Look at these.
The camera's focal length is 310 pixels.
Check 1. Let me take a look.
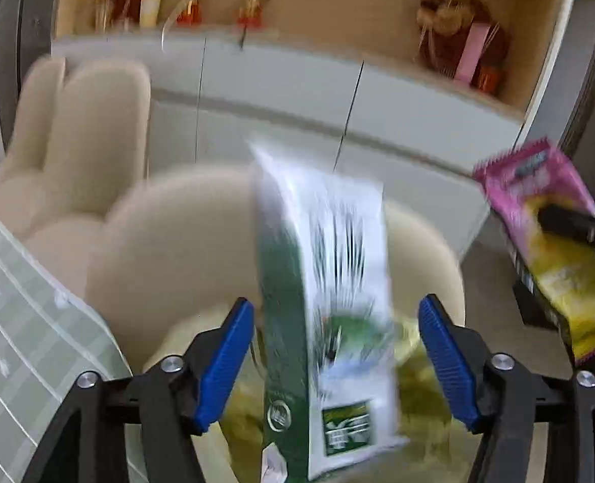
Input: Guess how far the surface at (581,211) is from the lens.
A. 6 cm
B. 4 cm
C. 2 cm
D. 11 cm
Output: D. 11 cm
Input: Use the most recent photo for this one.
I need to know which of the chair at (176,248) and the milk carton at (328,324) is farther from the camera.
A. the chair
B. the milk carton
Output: A. the chair
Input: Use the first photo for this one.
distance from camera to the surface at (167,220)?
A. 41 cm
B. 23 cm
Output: B. 23 cm
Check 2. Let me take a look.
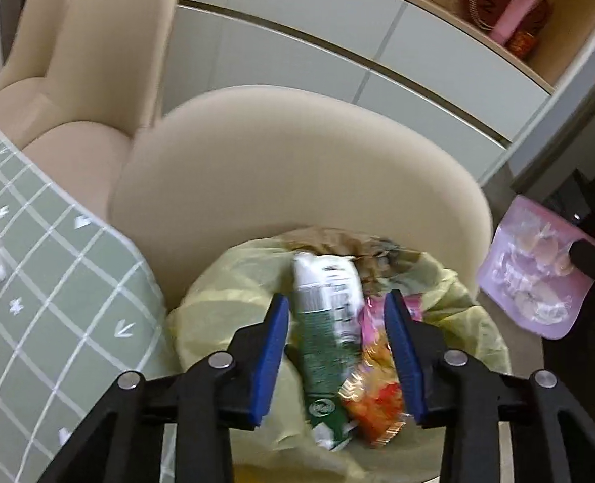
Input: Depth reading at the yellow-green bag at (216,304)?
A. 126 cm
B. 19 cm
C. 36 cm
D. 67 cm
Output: B. 19 cm
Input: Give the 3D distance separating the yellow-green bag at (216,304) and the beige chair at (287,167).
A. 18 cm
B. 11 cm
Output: B. 11 cm
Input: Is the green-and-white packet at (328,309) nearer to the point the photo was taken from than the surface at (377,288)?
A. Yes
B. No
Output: A. Yes
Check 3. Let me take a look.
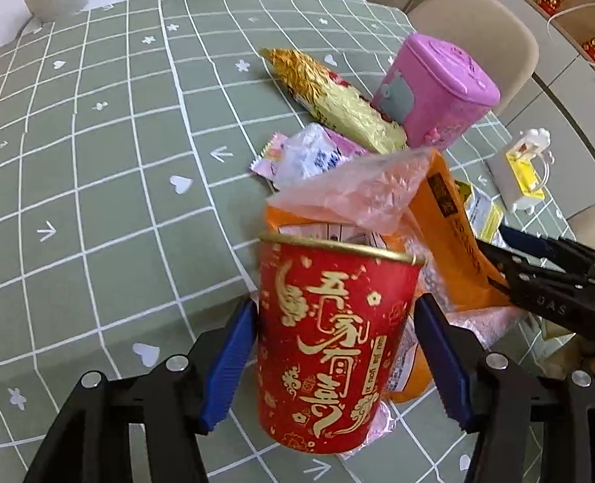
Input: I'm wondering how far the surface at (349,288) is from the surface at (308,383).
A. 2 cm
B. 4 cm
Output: B. 4 cm
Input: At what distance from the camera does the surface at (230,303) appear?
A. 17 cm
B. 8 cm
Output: A. 17 cm
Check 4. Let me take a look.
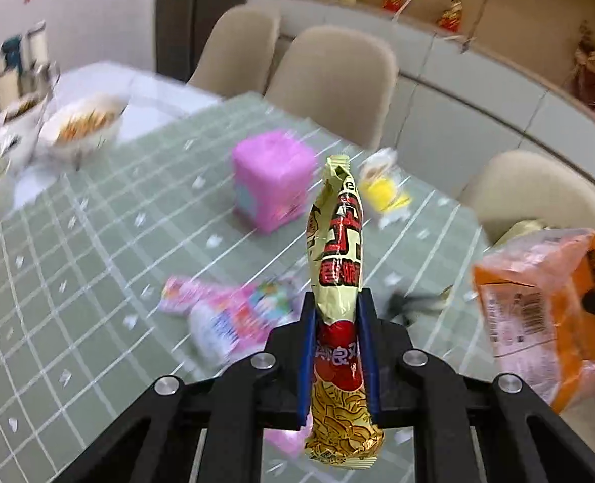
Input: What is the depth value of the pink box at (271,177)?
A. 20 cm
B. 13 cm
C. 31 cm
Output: C. 31 cm
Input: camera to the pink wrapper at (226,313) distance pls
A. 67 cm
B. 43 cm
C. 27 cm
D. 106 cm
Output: C. 27 cm
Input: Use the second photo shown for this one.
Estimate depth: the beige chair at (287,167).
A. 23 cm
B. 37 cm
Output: A. 23 cm
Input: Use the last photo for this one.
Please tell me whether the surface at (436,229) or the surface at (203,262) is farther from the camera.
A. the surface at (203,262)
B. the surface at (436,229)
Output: B. the surface at (436,229)
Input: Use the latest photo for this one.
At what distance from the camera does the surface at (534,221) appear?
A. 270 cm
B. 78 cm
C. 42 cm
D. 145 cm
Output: C. 42 cm
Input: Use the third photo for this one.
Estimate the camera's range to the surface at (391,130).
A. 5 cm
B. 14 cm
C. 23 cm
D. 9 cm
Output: C. 23 cm
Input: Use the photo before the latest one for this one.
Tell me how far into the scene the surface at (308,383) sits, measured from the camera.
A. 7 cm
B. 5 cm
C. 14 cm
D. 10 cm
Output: D. 10 cm
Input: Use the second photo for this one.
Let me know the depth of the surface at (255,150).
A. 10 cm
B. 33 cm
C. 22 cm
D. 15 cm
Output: C. 22 cm
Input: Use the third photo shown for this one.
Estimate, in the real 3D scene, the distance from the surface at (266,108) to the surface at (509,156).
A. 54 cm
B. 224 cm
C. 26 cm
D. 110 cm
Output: C. 26 cm
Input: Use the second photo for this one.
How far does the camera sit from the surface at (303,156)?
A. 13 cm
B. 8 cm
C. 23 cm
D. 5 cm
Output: C. 23 cm
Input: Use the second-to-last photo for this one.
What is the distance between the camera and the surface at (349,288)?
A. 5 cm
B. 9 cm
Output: B. 9 cm
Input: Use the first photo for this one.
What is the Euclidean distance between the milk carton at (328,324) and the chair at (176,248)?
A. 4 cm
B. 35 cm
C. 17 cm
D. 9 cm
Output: C. 17 cm
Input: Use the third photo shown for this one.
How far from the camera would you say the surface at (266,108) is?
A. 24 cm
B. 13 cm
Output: A. 24 cm
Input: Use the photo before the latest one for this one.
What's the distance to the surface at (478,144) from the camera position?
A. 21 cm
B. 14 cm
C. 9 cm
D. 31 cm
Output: D. 31 cm
